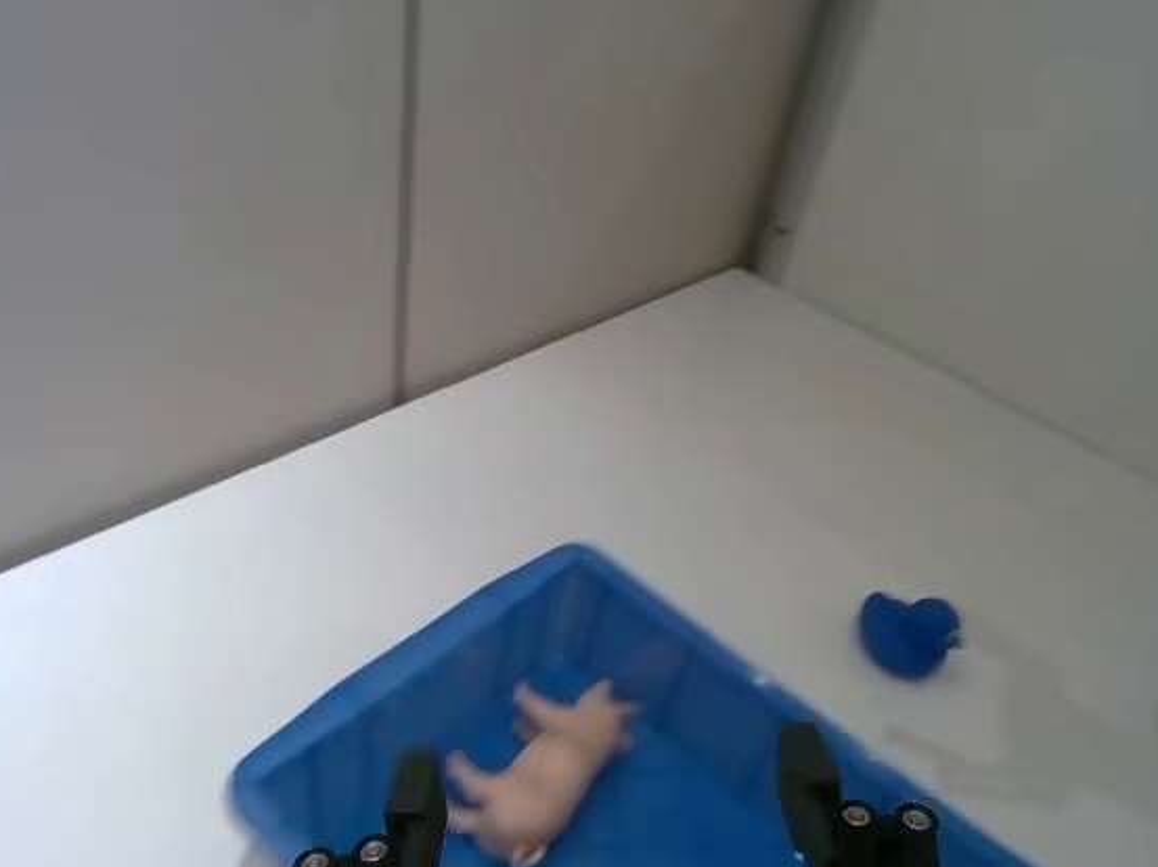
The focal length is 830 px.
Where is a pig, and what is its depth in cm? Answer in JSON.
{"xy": [537, 771], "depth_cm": 32.0}
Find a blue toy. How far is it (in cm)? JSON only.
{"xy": [907, 633], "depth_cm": 42.6}
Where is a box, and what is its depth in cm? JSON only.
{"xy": [643, 646], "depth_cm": 35.7}
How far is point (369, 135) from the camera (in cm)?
42.0
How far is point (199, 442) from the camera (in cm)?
43.9
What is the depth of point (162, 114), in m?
0.337
